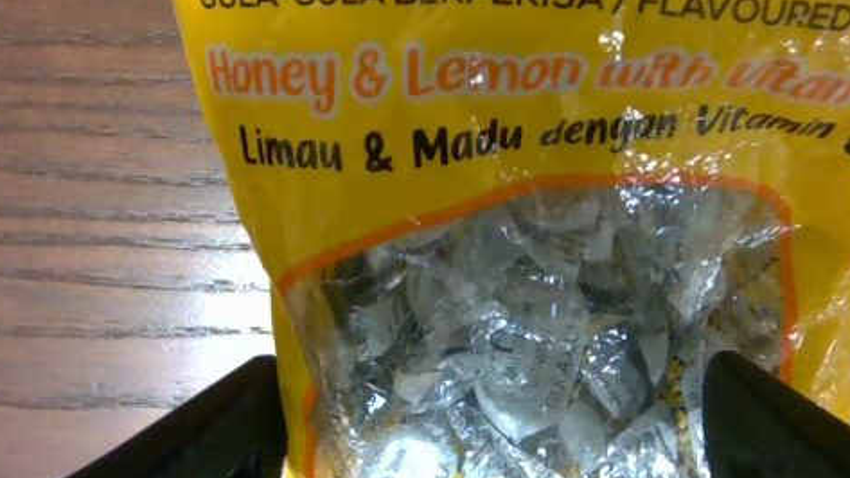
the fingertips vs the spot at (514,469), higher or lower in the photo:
Higher
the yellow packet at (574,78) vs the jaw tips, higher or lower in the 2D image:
Higher
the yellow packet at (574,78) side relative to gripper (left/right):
Right
